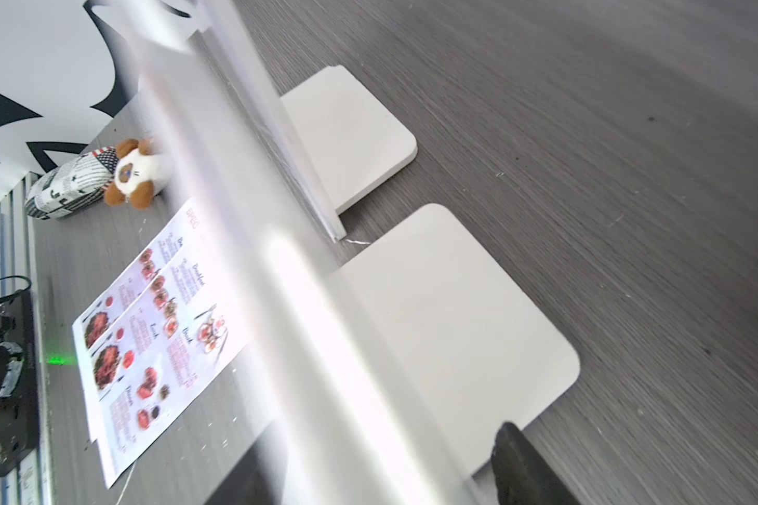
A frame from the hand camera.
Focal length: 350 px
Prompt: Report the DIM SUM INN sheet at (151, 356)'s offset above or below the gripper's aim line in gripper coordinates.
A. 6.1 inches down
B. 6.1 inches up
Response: A

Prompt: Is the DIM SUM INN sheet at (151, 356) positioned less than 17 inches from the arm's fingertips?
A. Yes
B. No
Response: A

